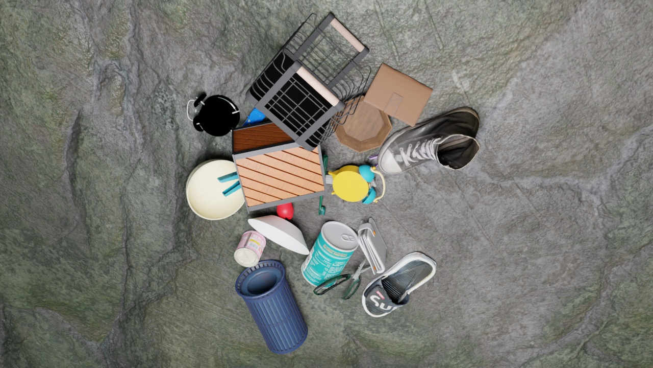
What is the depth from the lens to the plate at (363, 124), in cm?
101.8
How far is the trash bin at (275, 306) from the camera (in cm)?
130.8
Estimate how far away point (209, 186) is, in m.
1.088
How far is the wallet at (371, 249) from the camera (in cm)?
114.4
